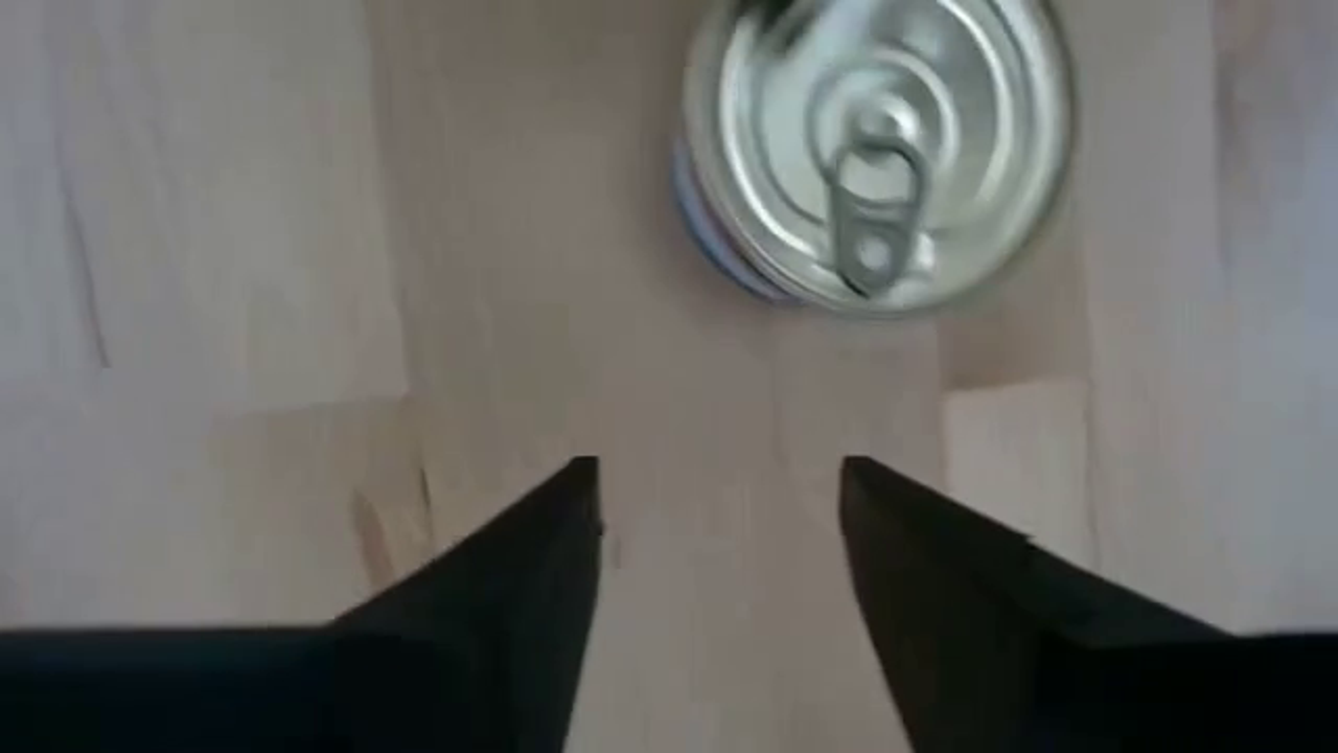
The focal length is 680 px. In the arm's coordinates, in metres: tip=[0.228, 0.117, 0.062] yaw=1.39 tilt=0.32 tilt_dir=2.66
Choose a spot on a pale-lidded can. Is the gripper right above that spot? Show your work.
Pale-lidded can: pixel (870, 160)
Where the gripper would land: (680, 428)
Error right in the image ≈ 0.035 m
Error up in the image ≈ 0.061 m
Image right, in the arm's axes = (cos(yaw), sin(yaw)) = (cos(1.39), sin(1.39)) = (0.180, 0.984)
Image up, in the arm's axes = (-sin(yaw), cos(yaw)) = (-0.984, 0.180)
Move = error right × image right + error up × image up = 0.035 × (0.180, 0.984) + 0.061 × (-0.984, 0.180) = (-0.054, 0.045) m
Goal = tip + move = (0.228, 0.117) + (-0.054, 0.045) = (0.174, 0.162) m
Distance to move = √((-0.054)² + 0.045²) = 0.070 m
Lined up (within 0.02 m)? 0.070 ≥ 0.02, so no
